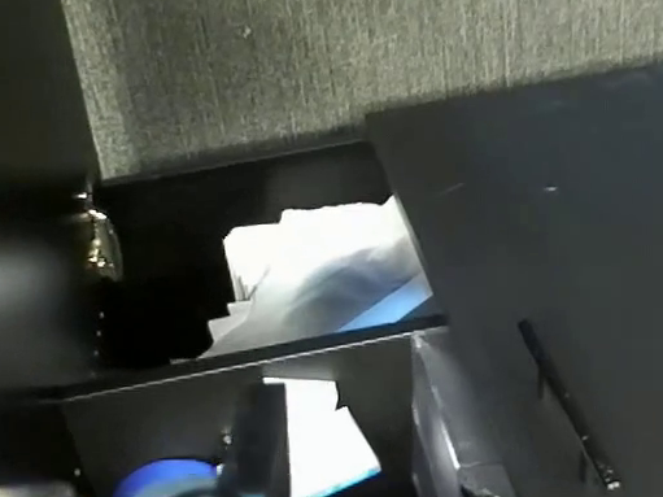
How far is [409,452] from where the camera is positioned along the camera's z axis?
0.74 meters

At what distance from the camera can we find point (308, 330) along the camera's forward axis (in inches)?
40.33

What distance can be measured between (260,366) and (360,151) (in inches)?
21.12

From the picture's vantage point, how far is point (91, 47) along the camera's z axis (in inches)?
43.64

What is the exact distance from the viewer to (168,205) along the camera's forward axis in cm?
117.8

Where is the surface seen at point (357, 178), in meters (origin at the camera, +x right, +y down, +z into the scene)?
(0.033, -0.087, 1.201)

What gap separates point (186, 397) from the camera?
2.311ft

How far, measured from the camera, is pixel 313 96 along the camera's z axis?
1162 mm

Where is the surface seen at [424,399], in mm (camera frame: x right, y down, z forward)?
(69, 111, 693)

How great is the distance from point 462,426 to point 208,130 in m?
0.63

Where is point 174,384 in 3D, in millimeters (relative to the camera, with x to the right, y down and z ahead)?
(-114, 100, 698)

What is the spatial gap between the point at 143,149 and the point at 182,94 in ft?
0.28

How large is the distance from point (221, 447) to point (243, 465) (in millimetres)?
615

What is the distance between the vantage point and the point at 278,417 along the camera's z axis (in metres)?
0.14

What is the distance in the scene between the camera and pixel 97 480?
0.73 metres

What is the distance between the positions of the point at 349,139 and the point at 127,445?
1.841 feet

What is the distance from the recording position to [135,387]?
69.7 cm
